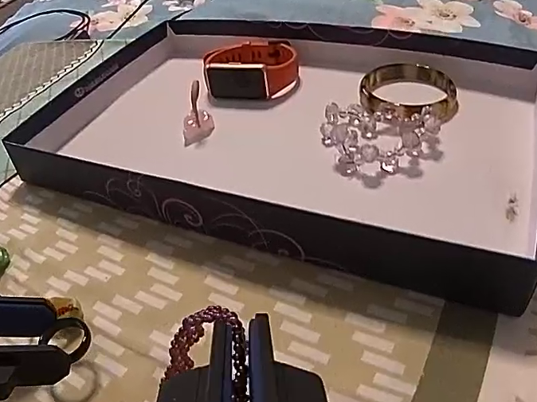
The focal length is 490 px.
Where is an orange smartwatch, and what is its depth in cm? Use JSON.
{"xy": [256, 70], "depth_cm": 29.7}
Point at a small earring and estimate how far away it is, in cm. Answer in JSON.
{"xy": [199, 124], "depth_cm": 29.2}
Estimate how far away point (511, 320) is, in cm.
16.3
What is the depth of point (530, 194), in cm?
20.7
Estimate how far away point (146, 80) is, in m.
0.371
